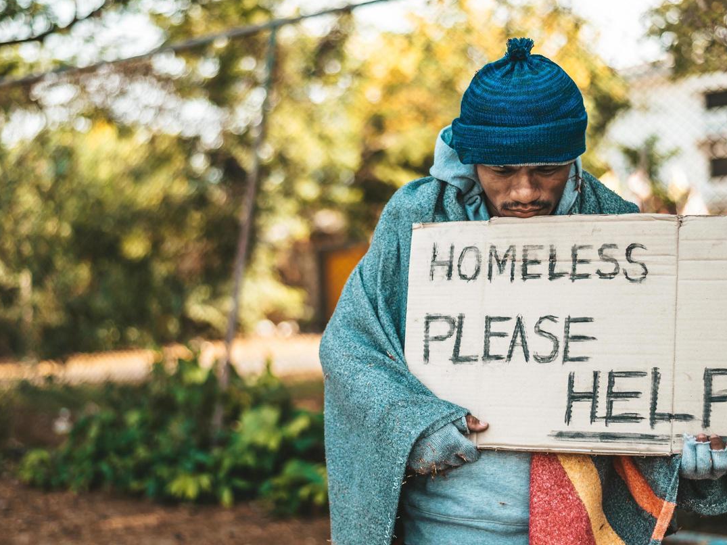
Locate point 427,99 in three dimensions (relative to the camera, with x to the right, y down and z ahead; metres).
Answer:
(0.67, -1.82, 9.06)

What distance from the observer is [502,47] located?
14.3 feet

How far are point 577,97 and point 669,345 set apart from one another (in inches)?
19.4

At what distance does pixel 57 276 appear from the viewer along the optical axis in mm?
6165

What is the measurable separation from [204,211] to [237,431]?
5.07ft

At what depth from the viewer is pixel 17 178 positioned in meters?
6.28

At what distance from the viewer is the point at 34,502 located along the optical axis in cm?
524

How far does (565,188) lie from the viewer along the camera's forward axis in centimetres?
174

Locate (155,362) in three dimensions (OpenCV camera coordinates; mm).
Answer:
(-1353, 586, 5591)

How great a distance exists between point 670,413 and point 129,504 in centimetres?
421

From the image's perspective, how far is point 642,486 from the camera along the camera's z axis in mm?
1642

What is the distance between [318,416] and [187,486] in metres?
0.87

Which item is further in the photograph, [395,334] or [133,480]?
[133,480]

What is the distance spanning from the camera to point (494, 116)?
1.59 meters

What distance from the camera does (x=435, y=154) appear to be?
180cm

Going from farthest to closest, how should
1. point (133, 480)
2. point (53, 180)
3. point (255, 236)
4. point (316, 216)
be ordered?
1. point (316, 216)
2. point (255, 236)
3. point (53, 180)
4. point (133, 480)

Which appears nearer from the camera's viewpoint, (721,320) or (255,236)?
(721,320)

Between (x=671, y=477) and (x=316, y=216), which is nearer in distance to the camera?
(x=671, y=477)

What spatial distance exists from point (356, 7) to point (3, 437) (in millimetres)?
4300

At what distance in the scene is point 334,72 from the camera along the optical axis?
7601 millimetres

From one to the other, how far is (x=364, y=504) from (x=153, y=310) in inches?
186

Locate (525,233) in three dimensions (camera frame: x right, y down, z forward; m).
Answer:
(0.32, -0.08, 1.70)

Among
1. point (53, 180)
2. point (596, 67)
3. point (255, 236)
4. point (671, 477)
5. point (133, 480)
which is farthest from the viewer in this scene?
point (255, 236)
